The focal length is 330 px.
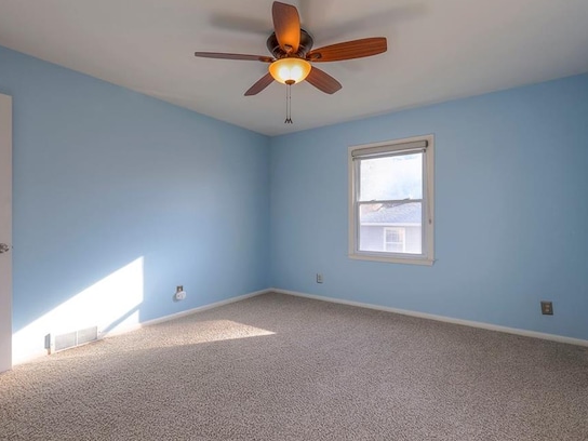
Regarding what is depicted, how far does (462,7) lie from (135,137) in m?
2.97

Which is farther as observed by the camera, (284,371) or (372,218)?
(372,218)

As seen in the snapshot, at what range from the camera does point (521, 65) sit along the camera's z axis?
9.15 feet

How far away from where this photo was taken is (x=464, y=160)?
355 centimetres

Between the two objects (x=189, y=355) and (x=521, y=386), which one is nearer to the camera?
(x=521, y=386)

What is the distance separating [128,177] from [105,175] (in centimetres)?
23

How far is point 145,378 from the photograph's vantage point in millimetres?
2283

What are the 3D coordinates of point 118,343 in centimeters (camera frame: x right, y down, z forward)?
(-162, 113, 293)

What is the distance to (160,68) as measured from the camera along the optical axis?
2.77 meters

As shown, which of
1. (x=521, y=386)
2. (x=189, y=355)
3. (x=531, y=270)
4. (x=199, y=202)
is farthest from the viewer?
(x=199, y=202)

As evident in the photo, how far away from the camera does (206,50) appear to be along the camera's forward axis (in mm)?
2476

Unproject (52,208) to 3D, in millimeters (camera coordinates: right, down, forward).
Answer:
(-2030, -105, 2658)

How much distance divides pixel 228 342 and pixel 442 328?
2184 mm

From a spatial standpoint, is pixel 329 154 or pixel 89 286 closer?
pixel 89 286

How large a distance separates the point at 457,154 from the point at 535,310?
67.7 inches

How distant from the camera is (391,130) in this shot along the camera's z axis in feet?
13.1

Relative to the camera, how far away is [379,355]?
8.97 feet

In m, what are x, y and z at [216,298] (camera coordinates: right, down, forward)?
(-1.02, 1.02, 4.22)

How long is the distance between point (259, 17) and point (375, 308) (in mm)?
3368

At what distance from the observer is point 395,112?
13.0 ft

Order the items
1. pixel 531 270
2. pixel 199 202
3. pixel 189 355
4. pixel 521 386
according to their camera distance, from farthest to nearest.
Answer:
pixel 199 202, pixel 531 270, pixel 189 355, pixel 521 386

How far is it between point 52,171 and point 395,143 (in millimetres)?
3524

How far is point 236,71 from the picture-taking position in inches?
111
